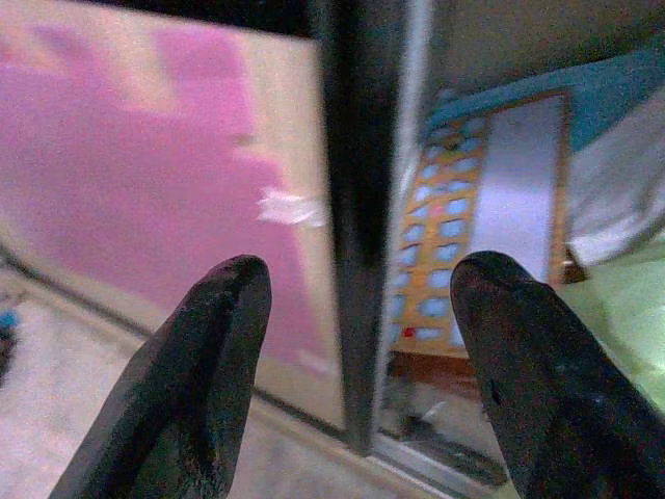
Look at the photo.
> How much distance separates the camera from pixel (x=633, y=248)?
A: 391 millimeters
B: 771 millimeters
A: 391 millimeters
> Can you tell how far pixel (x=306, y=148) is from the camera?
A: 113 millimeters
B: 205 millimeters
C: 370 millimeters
B: 205 millimeters
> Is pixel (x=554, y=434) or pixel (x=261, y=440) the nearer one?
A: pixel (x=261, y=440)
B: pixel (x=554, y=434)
B: pixel (x=554, y=434)
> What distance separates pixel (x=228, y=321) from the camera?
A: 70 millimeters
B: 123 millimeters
A: 70 millimeters
